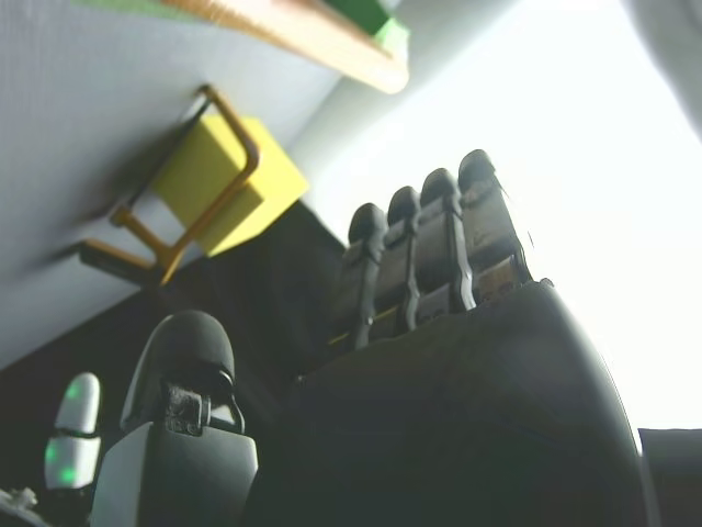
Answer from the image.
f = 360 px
Depth-wise, which is further back, the spot at pixel x=528, y=78 or the spot at pixel x=317, y=142?
Answer: spot at pixel x=317, y=142
In this image, which is closer: the spot at pixel x=385, y=184 or the spot at pixel x=495, y=36?
Answer: spot at pixel x=495, y=36
how far past the spot at pixel x=1, y=247 is the spot at pixel x=327, y=122, depth-wise
[cm]
Answer: 33.1
How far does the camera sit from the spot at pixel x=213, y=275, in cm?
Answer: 92.9
